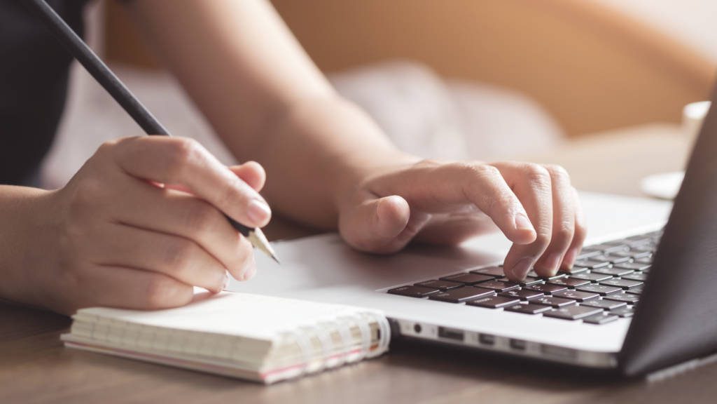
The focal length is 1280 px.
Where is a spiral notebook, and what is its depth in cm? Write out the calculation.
Position in the image: (237, 335)
Edges: (64, 335), (388, 338)
Size in the image = √((388 - 64)² + (338 - 335)²) = 324 px
Actual size ≈ 14.9 cm
Depth = focal length × actual size / size in the image = 1280 × 14.9 / 324 = 58.9 cm
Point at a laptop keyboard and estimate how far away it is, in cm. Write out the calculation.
Position in the image: (557, 293)
Edges: (391, 293), (645, 276)
Size in the image = √((645 - 391)² + (293 - 276)²) = 255 px
Actual size ≈ 13.2 cm
Depth = focal length × actual size / size in the image = 1280 × 13.2 / 255 = 66.3 cm
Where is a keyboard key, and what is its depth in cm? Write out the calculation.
Position in the image: (460, 294)
Edges: (428, 297), (493, 291)
Size in the image = √((493 - 428)² + (297 - 291)²) = 65 px
Actual size ≈ 3.3 cm
Depth = focal length × actual size / size in the image = 1280 × 3.3 / 65 = 65.0 cm
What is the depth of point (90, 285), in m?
0.626
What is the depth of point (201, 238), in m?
0.615
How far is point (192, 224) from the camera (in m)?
0.612
